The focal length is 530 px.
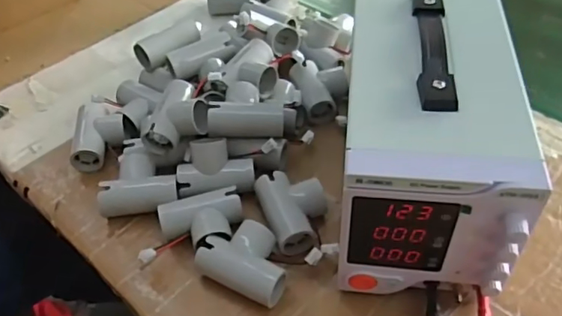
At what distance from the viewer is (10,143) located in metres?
0.589

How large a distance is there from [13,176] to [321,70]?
0.355 m

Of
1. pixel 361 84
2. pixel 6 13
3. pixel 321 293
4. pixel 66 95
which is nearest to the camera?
pixel 361 84

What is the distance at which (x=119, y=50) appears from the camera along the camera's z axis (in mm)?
713

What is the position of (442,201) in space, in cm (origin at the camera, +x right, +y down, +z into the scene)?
(10.4, 2.8, 34.2)

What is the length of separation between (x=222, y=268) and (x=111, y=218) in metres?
0.144

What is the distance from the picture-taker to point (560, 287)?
439mm

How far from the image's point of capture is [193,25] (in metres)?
0.631

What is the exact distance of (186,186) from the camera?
50.1 centimetres

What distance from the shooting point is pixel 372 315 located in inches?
16.90

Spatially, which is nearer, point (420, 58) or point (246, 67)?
point (420, 58)

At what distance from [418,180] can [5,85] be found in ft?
1.855

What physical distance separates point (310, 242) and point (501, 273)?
0.160 m

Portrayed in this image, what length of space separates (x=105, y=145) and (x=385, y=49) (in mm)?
308

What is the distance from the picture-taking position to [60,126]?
1.995 ft

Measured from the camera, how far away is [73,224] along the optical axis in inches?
20.05

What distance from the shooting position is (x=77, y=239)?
1.630ft

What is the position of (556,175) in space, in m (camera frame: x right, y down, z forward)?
(0.268, 0.017, 0.520)

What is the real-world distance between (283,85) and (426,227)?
0.923ft

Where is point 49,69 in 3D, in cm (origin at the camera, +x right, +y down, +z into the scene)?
(-30.5, -11.7, 69.1)

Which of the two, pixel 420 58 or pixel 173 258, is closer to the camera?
pixel 420 58

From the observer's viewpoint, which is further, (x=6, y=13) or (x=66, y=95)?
(x=6, y=13)

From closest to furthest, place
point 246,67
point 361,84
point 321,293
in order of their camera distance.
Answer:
1. point 361,84
2. point 321,293
3. point 246,67
